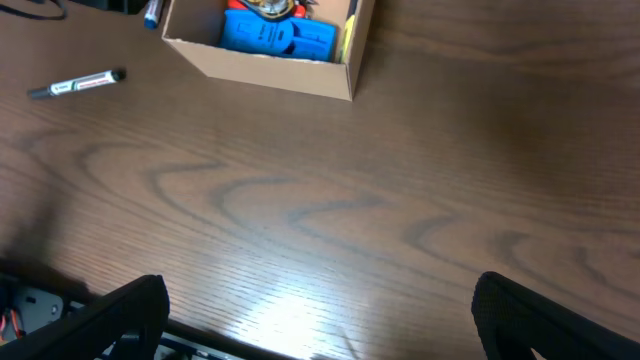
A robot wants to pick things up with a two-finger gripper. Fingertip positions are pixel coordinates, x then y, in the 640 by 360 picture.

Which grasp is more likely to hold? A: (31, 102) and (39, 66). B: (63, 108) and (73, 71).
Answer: B

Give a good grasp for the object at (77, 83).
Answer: [[76, 76], [77, 100]]

